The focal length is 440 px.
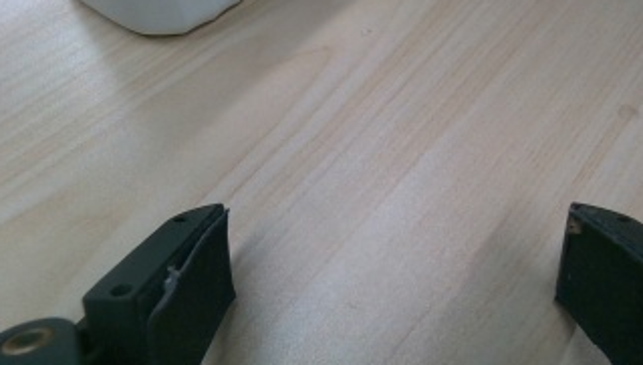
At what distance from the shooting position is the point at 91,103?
13.9cm

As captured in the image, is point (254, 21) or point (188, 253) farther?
point (254, 21)

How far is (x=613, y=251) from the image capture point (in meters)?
0.071

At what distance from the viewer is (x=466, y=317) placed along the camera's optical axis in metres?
0.098

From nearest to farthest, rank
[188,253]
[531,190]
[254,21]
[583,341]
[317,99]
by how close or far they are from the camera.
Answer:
[188,253], [583,341], [531,190], [317,99], [254,21]

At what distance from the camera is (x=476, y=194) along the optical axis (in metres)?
0.114

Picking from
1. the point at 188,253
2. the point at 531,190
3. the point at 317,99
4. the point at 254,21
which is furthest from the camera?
the point at 254,21

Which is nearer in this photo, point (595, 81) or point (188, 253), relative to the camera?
point (188, 253)

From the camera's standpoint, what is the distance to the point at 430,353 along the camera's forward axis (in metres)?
0.095

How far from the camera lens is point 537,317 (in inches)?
3.82

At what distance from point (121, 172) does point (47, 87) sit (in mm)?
45

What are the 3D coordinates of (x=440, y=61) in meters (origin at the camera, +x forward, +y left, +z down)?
(0.140, -0.038, -0.039)

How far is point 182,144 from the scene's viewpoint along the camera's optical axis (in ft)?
0.422

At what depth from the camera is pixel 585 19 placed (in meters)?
0.147

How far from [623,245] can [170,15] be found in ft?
0.453

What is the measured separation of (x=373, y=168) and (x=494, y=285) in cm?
4.4

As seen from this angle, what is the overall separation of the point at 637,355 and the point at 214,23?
0.492 feet

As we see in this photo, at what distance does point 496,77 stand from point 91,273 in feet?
0.416

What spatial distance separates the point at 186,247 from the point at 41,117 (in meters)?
0.095

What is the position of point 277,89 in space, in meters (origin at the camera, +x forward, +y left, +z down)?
(0.138, 0.013, -0.028)

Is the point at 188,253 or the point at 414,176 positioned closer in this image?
the point at 188,253

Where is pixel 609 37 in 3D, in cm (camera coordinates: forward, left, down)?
(14.2, -9.7, -4.9)

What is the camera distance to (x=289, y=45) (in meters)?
0.148
